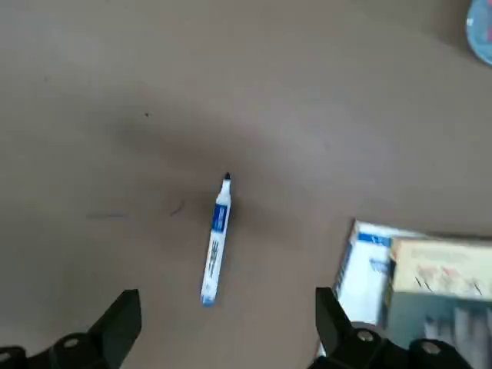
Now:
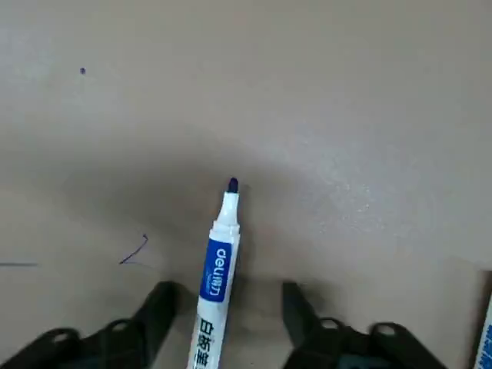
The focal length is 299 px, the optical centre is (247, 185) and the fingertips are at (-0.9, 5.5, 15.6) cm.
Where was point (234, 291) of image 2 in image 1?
[228, 226]
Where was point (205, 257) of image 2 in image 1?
[214, 212]
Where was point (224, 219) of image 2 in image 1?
[223, 193]
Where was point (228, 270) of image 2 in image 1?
[225, 217]
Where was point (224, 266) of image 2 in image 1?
[223, 216]
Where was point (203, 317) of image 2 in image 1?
[213, 239]
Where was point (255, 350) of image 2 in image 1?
[239, 250]
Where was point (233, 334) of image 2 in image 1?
[228, 245]
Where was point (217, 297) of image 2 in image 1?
[220, 230]
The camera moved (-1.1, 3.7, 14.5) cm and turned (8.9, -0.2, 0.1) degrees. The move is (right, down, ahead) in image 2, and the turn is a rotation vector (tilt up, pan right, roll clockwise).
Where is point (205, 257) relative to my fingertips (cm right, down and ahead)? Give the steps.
Match in image 1: (214, 212)
Lens distortion: small
Corrected for the turn = (214, 212) rotated by (-8.9, 0.2, -0.1) degrees = (214, 260)
Shift in x = 214 - 205 = 9 px, too small to triangulate
Depth ~ 14.3 cm
Right of the camera = (x - centre x) * depth / focal length = (205 - 247) * 14.3 / 299 = -2.0 cm
Down from the camera = (y - centre y) * depth / focal length = (257 - 185) * 14.3 / 299 = 3.4 cm
From the fingertips = (right, down, depth) - fingertips = (-2.0, 3.4, 14.3) - (-0.9, 5.5, 15.6) = (-1.1, -2.1, -1.3) cm
Between the fingers? no
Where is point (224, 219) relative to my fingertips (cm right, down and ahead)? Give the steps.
Match in image 1: (223, 193)
Lens distortion: small
Corrected for the turn = (223, 193) rotated by (-8.9, 0.2, -0.1) degrees = (224, 240)
Shift in y = 240 - 219 = 21 px
Pixels from centre = 240 - 185 = 55 px
Depth = (focal length * move down - pixels from centre * move ahead) / shift = (299 * 3.7 - 55 * 14.5) / 21 = (1106.3 - 797.5) / 21 = 308.8 / 21 = 14.7 cm
Right of the camera = (x - centre x) * depth / focal length = (224 - 247) * 14.7 / 299 = -1.1 cm
Down from the camera = (y - centre y) * depth / focal length = (219 - 185) * 14.7 / 299 = 1.7 cm
From the fingertips = (right, down, depth) - fingertips = (-1.1, 1.7, 14.7) - (-0.9, 5.5, 15.6) = (-0.2, -3.8, -0.9) cm
Between the fingers? no
